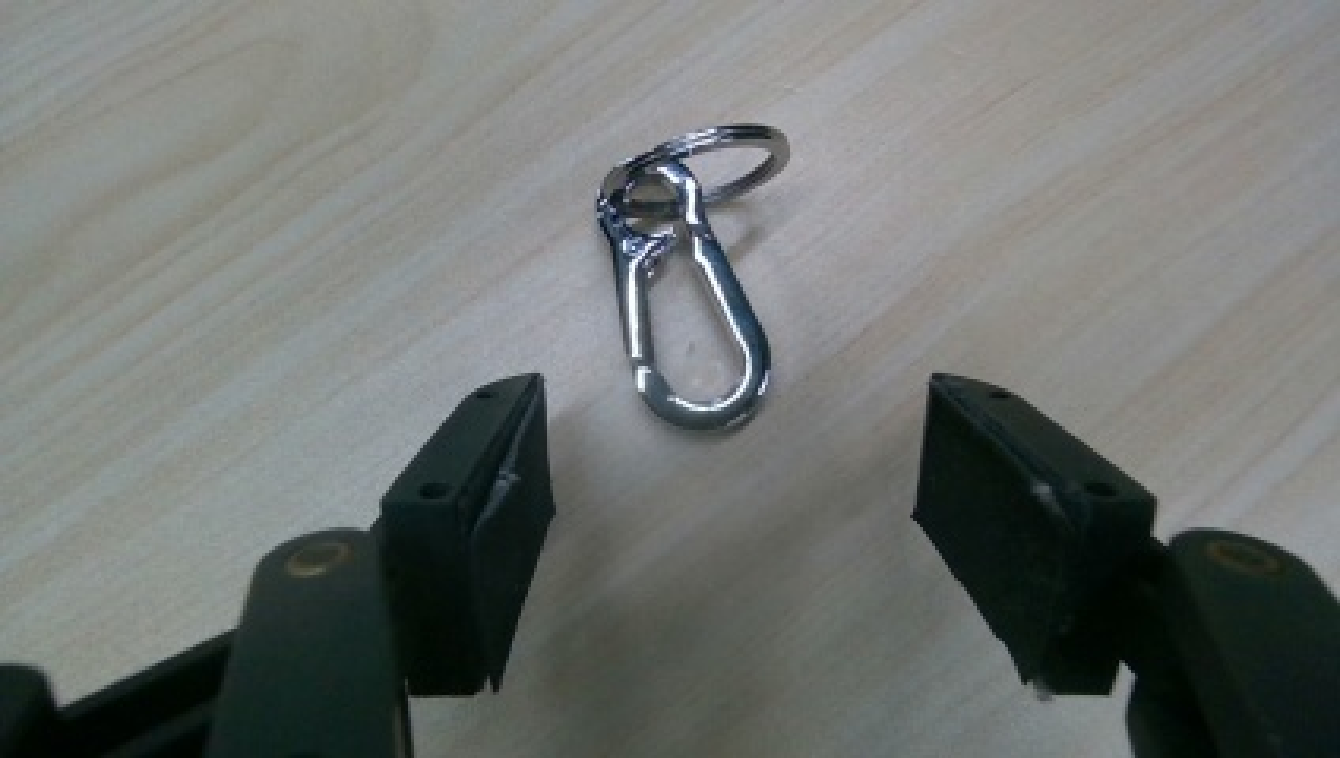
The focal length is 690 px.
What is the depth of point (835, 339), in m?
0.122
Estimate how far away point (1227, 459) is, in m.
0.122
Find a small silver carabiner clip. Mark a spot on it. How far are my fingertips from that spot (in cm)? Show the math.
Where the fingertips would meet: pixel (728, 424), depth ~ 11.4 cm
Small silver carabiner clip: pixel (639, 247), depth ~ 12.0 cm
Ahead = object depth - fingertip depth = 12.0 - 11.4 = 0.6 cm
Right of the fingertips ~ -1.5 cm
Down from the fingertips ~ -3.1 cm
Straight-line distance = sqrt(ahead**2 + right**2 + down**2) = sqrt(0.6**2 + (-1.5)**2 + (-3.1)**2) = 3.5 cm
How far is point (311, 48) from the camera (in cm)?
12.6
